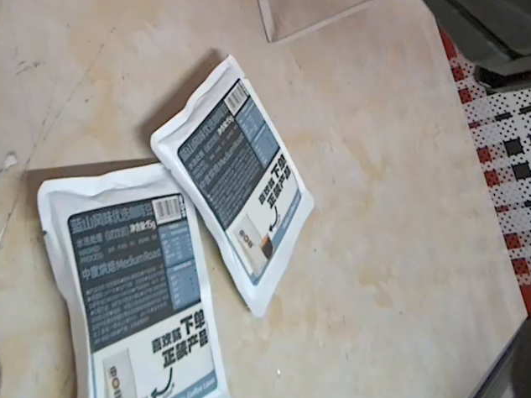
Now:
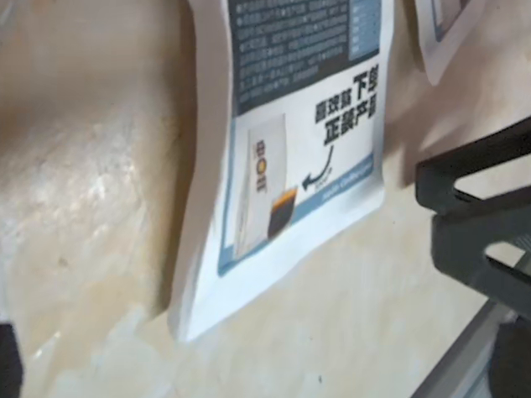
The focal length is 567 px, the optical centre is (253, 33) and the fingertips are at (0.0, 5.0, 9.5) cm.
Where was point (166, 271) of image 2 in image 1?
out of view
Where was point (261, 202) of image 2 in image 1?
out of view
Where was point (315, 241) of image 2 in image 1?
out of view
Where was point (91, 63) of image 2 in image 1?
[13, 340]
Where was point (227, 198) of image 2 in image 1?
out of view
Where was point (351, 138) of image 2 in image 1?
[187, 361]
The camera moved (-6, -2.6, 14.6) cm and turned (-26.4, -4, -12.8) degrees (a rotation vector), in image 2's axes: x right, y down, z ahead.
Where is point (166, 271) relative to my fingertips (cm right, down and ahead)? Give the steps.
In image 1: out of view, so can't triangulate
Depth ≈ 13.8 cm
Right of the camera ≈ -2.1 cm
Down from the camera ≈ 5.4 cm
Offset = (right, down, depth) - fingertips = (-2.1, 5.4, 13.8) - (0.0, 5.0, 9.5) = (-2.1, 0.4, 4.3) cm
Would closing now pinch that exact spot? no
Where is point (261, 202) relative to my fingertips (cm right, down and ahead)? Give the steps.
In image 1: out of view, so can't triangulate
Depth ≈ 14.7 cm
Right of the camera ≈ 0.2 cm
Down from the camera ≈ 4.1 cm
Offset = (right, down, depth) - fingertips = (0.2, 4.1, 14.7) - (0.0, 5.0, 9.5) = (0.2, -0.9, 5.2) cm
Would closing now pinch that exact spot? no
